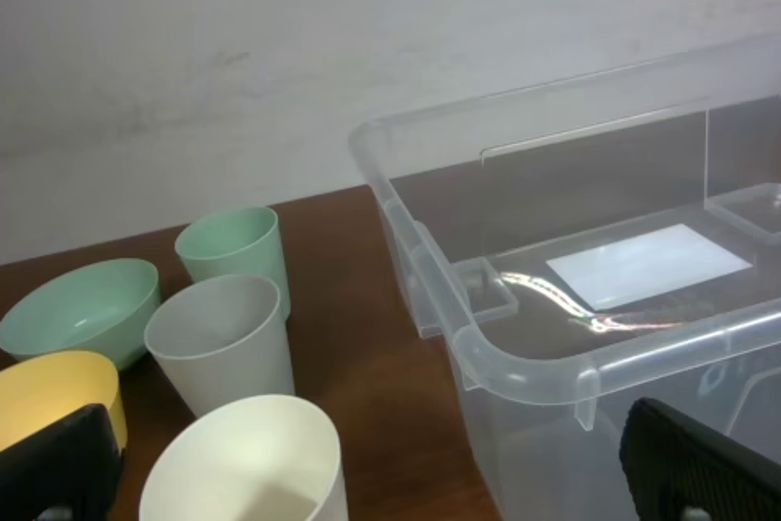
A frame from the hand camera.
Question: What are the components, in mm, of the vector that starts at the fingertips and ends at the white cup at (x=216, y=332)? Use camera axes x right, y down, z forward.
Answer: (-99, 22, 236)

